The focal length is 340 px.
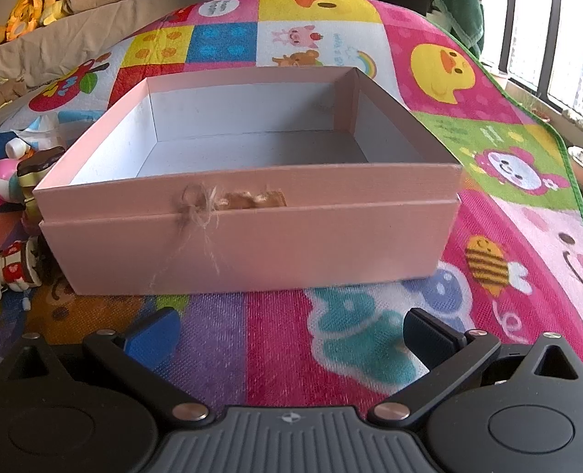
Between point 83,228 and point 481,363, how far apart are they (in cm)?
15.5

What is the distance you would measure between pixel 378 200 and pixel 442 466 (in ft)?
0.364

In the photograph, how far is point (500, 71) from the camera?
2.251 m

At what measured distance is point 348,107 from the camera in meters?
0.301

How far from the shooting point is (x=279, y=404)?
0.124 meters

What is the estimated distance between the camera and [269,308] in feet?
0.529

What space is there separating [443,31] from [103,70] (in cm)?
55.7

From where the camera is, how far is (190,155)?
28.1 cm

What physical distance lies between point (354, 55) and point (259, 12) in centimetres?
17.5

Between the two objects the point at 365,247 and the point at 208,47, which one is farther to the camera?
the point at 208,47

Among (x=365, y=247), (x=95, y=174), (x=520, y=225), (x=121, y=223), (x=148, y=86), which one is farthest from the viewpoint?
(x=148, y=86)

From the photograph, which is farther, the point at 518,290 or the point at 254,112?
the point at 254,112

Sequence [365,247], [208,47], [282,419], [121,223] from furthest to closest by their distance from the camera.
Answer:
1. [208,47]
2. [365,247]
3. [121,223]
4. [282,419]

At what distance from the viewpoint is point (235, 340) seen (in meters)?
0.147

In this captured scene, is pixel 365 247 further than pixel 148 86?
No

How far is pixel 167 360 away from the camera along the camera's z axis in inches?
5.40

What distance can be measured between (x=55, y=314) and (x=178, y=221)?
0.319 feet

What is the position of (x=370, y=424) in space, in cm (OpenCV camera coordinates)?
(1.4, 3.4, 5.5)

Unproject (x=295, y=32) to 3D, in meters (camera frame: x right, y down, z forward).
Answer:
(0.006, -0.302, 0.444)

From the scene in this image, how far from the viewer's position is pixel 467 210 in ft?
0.736

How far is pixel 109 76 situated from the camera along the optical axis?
393 mm

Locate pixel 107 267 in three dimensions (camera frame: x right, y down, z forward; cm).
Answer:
(-8.9, 1.5, 14.8)

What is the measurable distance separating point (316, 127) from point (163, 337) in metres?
0.253
